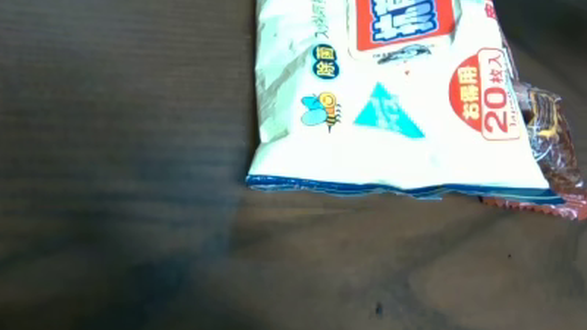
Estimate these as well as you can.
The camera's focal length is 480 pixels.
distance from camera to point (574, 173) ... 23.5 cm
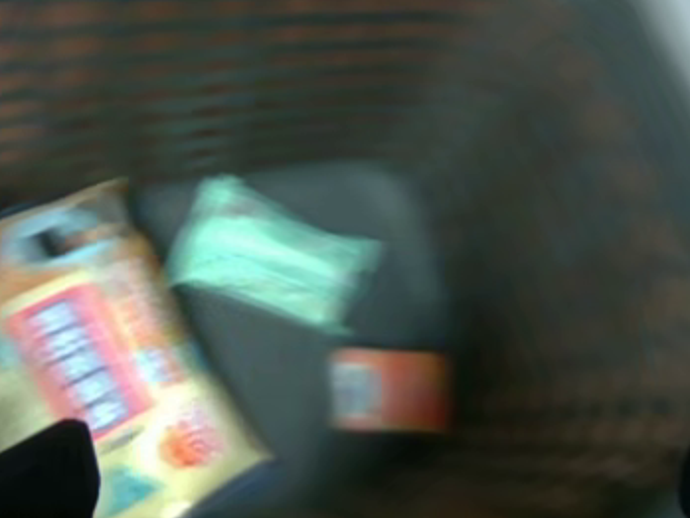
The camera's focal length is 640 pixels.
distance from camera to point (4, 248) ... 38.3 cm
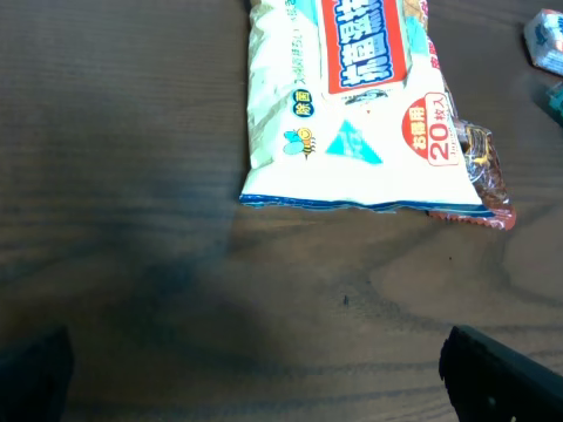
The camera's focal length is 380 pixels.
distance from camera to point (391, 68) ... 20.3 cm
